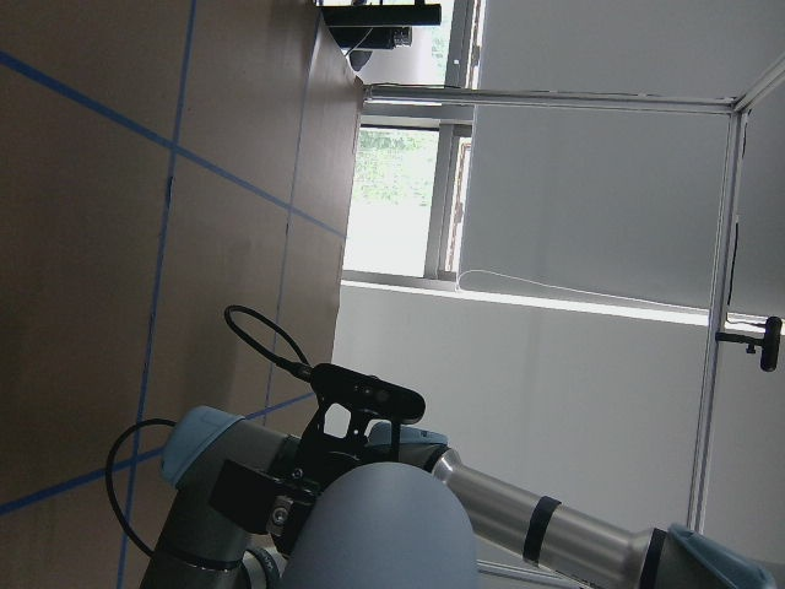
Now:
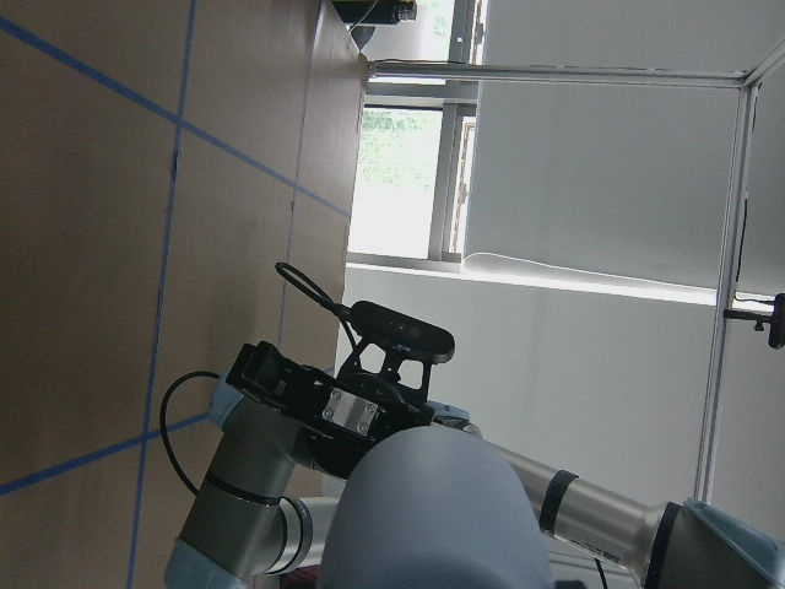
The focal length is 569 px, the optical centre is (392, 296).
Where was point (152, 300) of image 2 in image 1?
[144, 323]
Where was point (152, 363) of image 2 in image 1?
[143, 387]
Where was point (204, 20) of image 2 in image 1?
[200, 48]
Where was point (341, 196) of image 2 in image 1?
[336, 217]
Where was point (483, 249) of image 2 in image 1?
[480, 267]
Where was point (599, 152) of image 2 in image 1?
[593, 174]
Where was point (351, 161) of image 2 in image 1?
[347, 182]
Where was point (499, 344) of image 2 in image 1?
[495, 363]
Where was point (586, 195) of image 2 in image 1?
[581, 216]
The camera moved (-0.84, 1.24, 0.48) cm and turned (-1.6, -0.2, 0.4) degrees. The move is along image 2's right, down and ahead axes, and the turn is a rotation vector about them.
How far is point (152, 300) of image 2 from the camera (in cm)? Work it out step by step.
Match in image 1: (144, 323)
Lens distortion: small
Corrected for the turn = (144, 323) rotated by (1.6, 0.2, -0.4) degrees = (147, 309)
Parallax in y = 309 - 300 = 9 px, too small to triangulate
Estimated depth ≈ 70.2 cm
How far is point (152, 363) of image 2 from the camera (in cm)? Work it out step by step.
Match in image 1: (143, 387)
Lens distortion: small
Corrected for the turn = (143, 387) rotated by (1.6, 0.2, -0.4) degrees = (147, 372)
Parallax in y = 372 - 363 = 9 px, too small to triangulate
Estimated depth ≈ 71.7 cm
